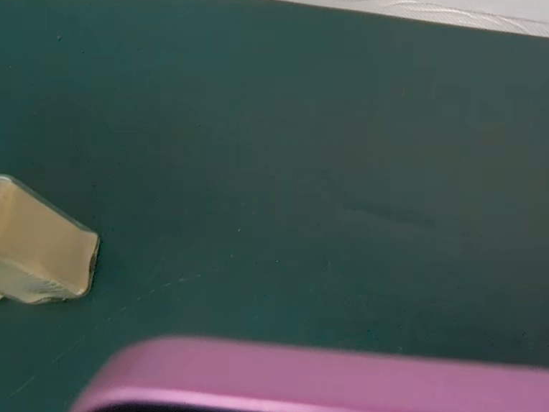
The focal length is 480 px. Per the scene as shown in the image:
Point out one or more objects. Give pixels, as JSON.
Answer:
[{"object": "purple-edged phone", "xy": [423, 403]}]

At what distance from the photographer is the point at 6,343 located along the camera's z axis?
1.172ft

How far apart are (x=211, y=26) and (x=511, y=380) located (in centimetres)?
43.1

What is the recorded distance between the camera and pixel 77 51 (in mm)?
463

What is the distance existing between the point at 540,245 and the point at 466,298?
56 mm

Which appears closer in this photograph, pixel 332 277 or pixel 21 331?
pixel 332 277

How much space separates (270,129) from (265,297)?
0.393 ft

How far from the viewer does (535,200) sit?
28.6cm

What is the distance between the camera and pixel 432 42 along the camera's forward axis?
362 millimetres

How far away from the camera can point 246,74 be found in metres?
0.40

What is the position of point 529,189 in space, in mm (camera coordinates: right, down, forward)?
(168, -9, 290)

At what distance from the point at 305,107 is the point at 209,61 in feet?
0.32

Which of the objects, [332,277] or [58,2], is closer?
[332,277]

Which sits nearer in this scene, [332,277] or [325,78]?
[332,277]

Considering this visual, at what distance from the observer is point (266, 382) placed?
48 mm

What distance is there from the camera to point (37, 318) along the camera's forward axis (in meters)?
0.36

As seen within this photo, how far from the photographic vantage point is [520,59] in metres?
0.33

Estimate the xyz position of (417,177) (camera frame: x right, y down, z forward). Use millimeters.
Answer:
(99, -18, 318)
